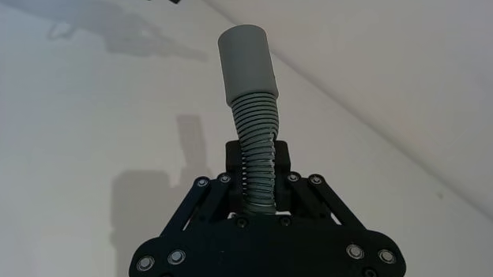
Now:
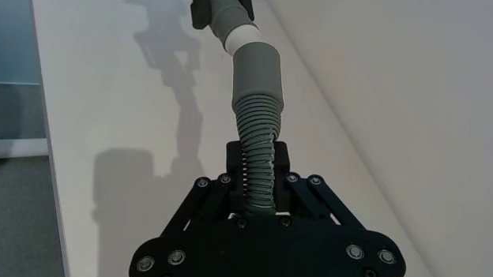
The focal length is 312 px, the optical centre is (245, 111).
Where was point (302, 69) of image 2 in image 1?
[213, 22]
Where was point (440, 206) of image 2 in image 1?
[386, 99]
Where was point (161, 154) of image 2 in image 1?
[84, 166]
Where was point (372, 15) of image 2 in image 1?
out of view
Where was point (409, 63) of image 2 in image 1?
out of view
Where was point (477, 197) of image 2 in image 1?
[413, 76]
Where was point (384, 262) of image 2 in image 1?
on the gripper
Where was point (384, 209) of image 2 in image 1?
[339, 124]
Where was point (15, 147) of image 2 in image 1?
out of view
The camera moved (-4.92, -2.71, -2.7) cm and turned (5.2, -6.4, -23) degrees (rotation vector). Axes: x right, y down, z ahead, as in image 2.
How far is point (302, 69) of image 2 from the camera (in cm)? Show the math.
Same point in image 1: (213, 22)
Lens distortion: small
Without the rotation = (213, 22) rotated by (-5.2, 6.4, 23) degrees = (278, 53)
Parallax in x = 278 − 302 = -24 px
Pixels from centre = 278 − 245 = 33 px
Depth = (focal length × move right − pixels from centre × move ahead) / parallax = (312 × (-4.92) − 33 × (-2.7)) / (-24) = (-1535.04 − (-89.1)) / (-24) = -1445.94 / (-24) = 60.2 cm
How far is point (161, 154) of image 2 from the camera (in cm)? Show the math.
Same point in image 1: (84, 166)
Lens distortion: small
Without the rotation = (84, 166) rotated by (-5.2, 6.4, 23) degrees = (110, 133)
Parallax in x = 110 − 161 = -51 px
Pixels from centre = 110 − 245 = -135 px
Depth = (focal length × move right − pixels from centre × move ahead) / parallax = (312 × (-4.92) − (-135) × (-2.7)) / (-51) = (-1535.04 − 364.5) / (-51) = -1899.54 / (-51) = 37.2 cm
